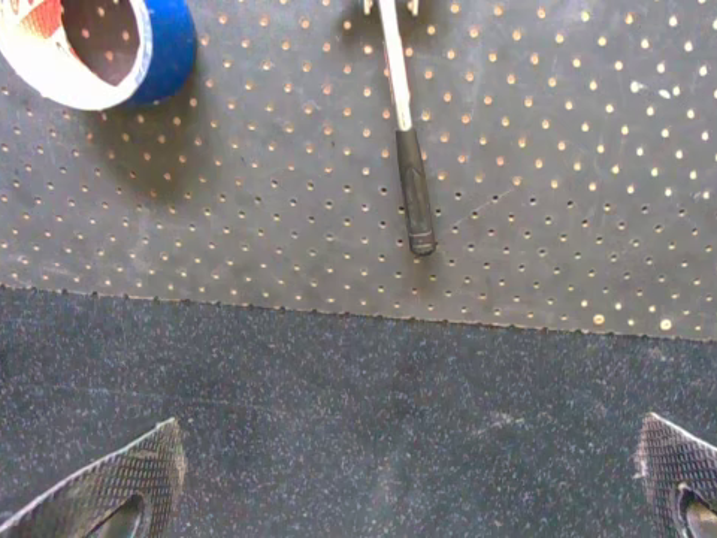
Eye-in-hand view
to point at the pegboard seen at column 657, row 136 how must the gripper move in left right and up down
(a) left by 0.151 m, up by 0.004 m
(b) right by 0.151 m, up by 0.004 m
=> b
to point at the tape roll how must the gripper move in left right and up down
(a) left by 0.203 m, up by 0.051 m
(b) right by 0.203 m, up by 0.051 m
(c) left by 0.203 m, down by 0.051 m
(d) right by 0.203 m, down by 0.051 m
=> a
Measure the sideways offset of the hammer seen at column 421, row 238 from the jaws. [metres]
=> Right by 0.003 m.
how far ahead of the gripper tips is the hammer seen at column 421, row 238 along its axis
(a) 0.133 m
(b) 0.235 m
=> b
Measured only along the gripper's pointing direction, how far away from the fingertips is the tape roll?
(a) 0.263 m
(b) 0.379 m
=> a
